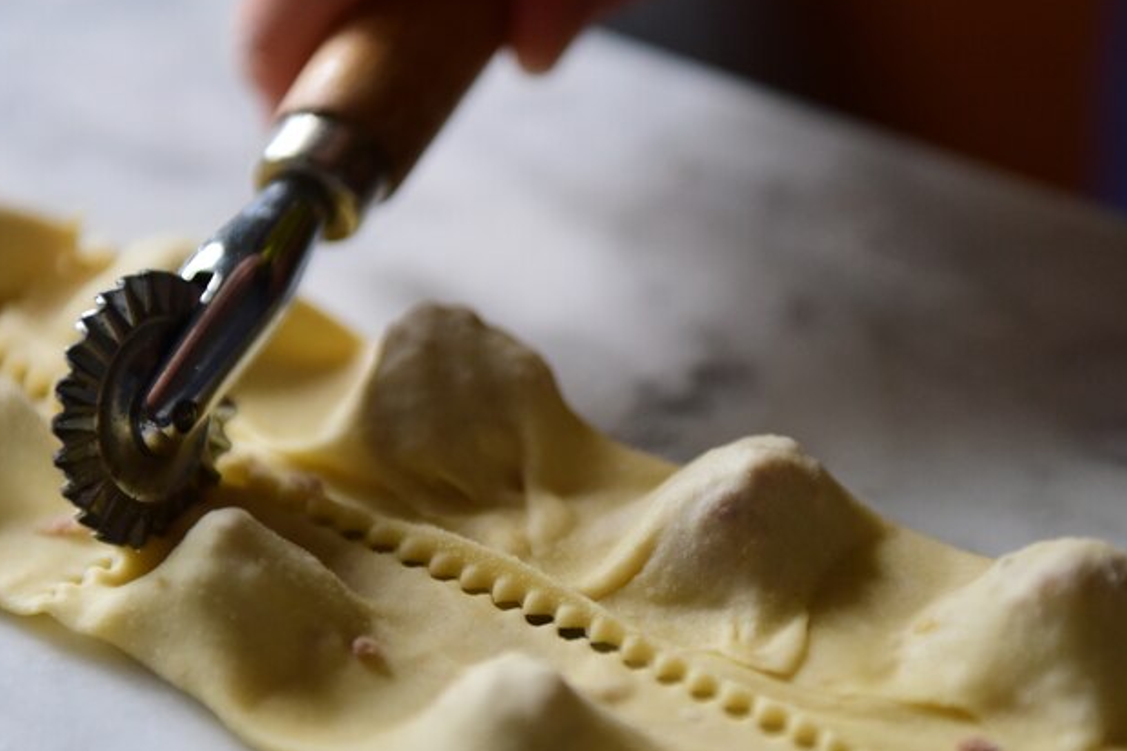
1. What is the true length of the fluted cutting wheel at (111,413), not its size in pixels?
3.6 cm
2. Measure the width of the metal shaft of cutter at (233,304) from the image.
1.4 cm
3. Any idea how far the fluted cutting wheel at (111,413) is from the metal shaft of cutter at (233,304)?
2.2 cm
